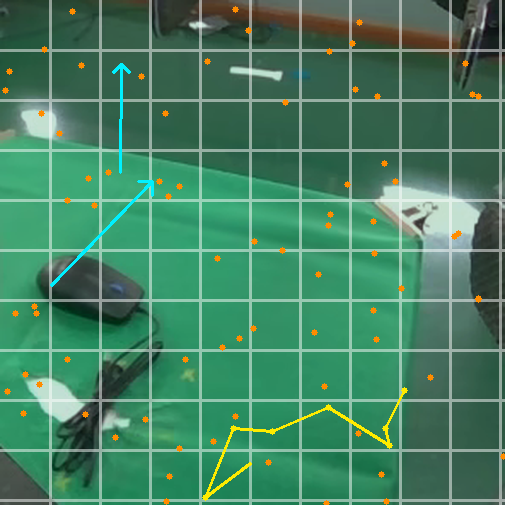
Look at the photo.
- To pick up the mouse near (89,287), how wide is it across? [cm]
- Around 5.5 centimetres.
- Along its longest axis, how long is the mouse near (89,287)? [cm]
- Around 10.1 centimetres.
